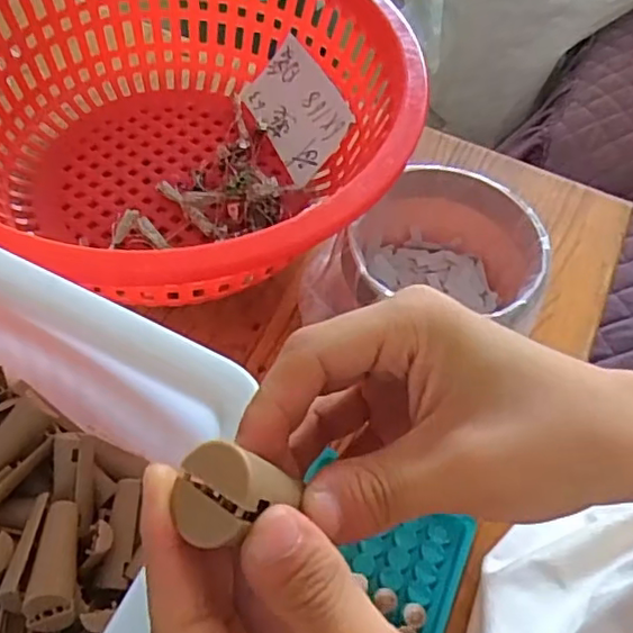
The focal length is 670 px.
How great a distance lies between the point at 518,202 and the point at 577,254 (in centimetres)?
12.1

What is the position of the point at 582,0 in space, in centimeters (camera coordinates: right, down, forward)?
(30.1, -35.9, 76.4)

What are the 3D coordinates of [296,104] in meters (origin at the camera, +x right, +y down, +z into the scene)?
(-0.016, -0.167, 0.516)

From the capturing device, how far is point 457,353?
7.40 inches

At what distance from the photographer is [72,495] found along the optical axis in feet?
1.06

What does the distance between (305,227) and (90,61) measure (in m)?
0.30

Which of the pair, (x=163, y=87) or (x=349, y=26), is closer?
(x=349, y=26)

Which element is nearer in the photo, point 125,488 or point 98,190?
point 125,488

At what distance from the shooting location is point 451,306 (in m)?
0.20

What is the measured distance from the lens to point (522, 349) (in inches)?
7.67

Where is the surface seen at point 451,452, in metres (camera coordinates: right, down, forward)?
(0.035, 0.035, 0.181)

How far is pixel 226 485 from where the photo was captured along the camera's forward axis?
15.6 cm

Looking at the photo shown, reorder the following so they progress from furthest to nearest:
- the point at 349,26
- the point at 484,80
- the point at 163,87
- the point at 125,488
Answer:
the point at 484,80
the point at 163,87
the point at 349,26
the point at 125,488

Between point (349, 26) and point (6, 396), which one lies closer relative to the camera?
point (6, 396)

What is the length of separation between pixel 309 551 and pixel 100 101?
475mm

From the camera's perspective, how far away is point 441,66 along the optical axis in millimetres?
908

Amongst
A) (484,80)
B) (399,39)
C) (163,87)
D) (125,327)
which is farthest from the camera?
(484,80)

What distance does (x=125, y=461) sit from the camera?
1.166 feet

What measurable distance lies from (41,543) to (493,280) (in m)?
0.31

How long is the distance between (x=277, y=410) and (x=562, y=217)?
16.10 inches

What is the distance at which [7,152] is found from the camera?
473 millimetres

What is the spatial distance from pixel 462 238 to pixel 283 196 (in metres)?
0.13

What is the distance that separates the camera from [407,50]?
0.42 m
